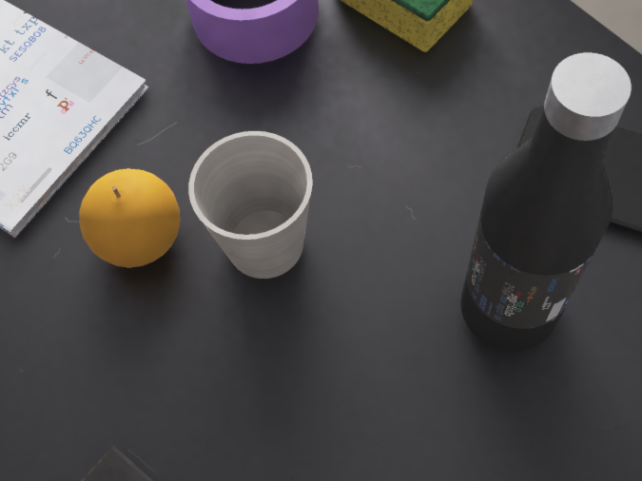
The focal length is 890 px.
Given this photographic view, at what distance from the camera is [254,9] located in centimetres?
60.3

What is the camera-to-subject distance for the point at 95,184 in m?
0.547

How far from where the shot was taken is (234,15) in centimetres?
60.2

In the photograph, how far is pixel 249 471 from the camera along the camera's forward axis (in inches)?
20.34

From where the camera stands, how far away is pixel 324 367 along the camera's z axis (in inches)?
21.31

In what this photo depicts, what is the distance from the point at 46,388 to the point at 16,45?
0.861ft

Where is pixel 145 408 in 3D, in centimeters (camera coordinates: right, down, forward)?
(-10.5, 10.1, 53.6)

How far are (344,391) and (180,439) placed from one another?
0.101 meters

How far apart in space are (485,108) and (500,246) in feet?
0.682

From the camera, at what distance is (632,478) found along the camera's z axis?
19.84 inches

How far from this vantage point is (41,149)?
60.9 cm

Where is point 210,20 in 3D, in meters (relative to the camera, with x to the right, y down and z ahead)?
(-0.076, -0.152, 0.611)

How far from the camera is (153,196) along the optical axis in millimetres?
540

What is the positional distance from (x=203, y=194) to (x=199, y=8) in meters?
0.156

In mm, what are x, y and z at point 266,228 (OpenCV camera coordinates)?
(-35, -8, 580)

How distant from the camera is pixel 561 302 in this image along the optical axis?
48.1 cm
